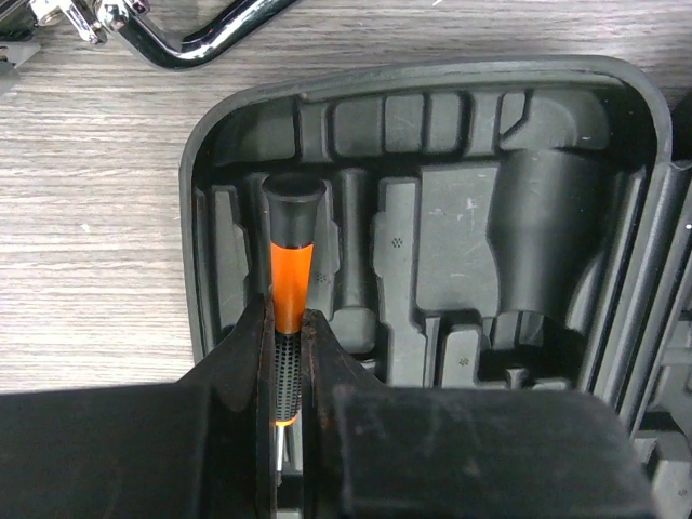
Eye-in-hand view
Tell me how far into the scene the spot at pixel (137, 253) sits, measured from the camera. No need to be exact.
178 mm
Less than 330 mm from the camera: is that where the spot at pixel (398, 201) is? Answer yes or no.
yes
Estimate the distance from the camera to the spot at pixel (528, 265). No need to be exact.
174 mm
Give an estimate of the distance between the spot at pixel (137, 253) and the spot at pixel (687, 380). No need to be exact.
234 mm
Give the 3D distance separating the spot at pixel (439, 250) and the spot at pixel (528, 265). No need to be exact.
34 mm
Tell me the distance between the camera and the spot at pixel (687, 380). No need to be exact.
210 mm
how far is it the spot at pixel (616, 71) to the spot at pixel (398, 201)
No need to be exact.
67 mm
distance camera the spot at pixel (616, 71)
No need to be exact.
131 mm
